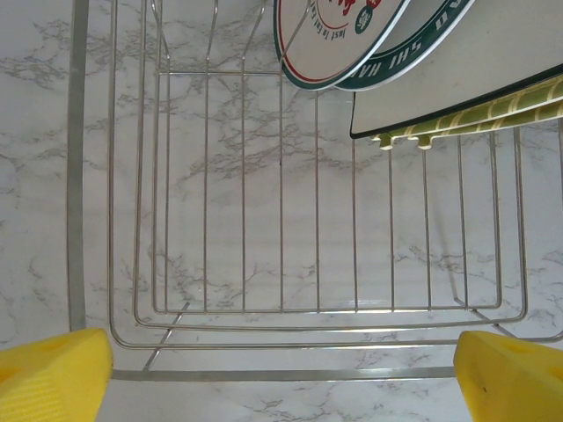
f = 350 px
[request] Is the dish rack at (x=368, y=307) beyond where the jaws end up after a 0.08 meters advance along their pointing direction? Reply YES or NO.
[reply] YES
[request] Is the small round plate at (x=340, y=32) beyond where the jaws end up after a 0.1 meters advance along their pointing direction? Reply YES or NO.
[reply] YES
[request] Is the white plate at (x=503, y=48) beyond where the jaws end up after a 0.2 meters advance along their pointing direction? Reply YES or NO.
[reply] NO
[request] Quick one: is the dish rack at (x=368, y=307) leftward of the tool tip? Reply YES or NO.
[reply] NO
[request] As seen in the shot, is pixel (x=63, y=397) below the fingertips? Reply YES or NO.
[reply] YES
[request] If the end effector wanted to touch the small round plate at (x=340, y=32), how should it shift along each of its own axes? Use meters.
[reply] 0.038 meters to the right; 0.086 meters up; 0.195 meters forward
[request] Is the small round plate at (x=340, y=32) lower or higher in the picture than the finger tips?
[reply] Higher
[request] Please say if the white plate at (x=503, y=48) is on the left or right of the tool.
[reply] Right
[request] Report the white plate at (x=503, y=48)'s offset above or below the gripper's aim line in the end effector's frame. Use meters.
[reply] 0.076 meters up
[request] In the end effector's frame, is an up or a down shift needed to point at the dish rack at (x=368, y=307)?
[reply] Down
